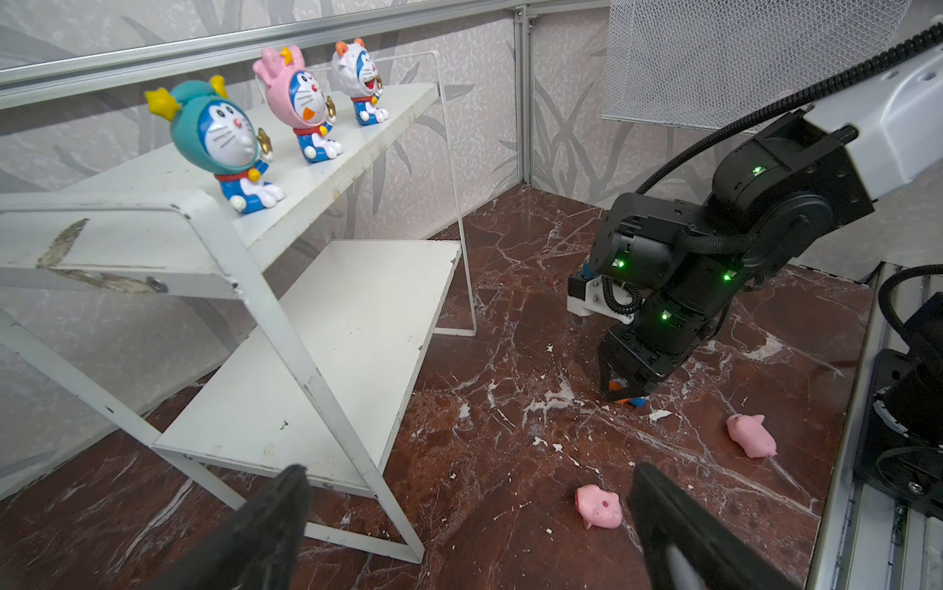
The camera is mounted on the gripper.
If paper is unrolled rightward across the image from beyond both, which of the pig or the teal-hat vanishes under it first?
Options: the pig | the teal-hat
-> the teal-hat
After rotating the frame by 180°, which direction from the teal-hat, left or right, would you look to find the pig?
Options: left | right
-> left
If the items were listed from top to bottom as they appear in the image, would the pig come before the teal-hat?
Options: no | yes
-> no
